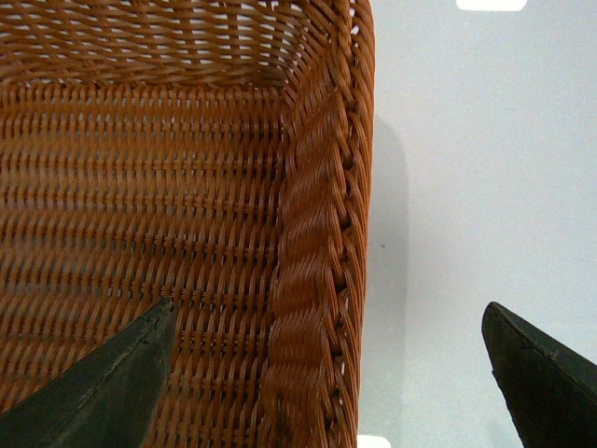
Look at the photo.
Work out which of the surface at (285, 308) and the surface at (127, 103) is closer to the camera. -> The surface at (285, 308).
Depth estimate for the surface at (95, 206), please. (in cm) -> 19.5 cm.
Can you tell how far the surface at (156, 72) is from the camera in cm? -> 20.7 cm.
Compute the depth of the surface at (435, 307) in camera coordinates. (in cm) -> 19.2 cm.
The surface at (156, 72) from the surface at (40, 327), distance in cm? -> 14.6 cm.
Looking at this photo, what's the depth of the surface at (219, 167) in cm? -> 19.9 cm.
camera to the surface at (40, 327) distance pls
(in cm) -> 17.8 cm.
